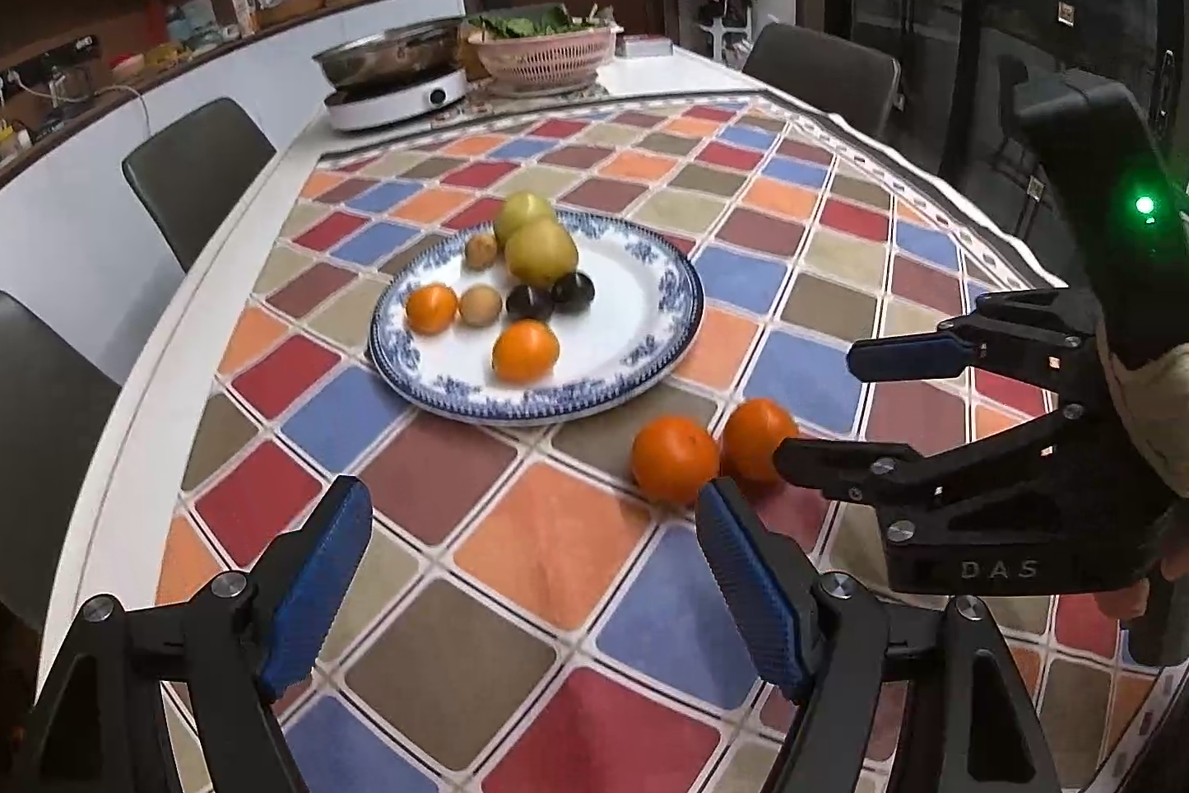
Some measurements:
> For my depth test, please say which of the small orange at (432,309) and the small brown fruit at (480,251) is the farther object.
small brown fruit
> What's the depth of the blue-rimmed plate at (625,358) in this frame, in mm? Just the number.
280
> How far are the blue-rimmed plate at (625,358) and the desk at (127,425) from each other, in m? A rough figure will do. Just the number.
0.38
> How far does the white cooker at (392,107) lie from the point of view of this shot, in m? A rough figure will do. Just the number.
0.69
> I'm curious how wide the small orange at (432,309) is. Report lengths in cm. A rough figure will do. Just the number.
4
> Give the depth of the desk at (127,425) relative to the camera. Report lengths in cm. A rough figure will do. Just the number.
31
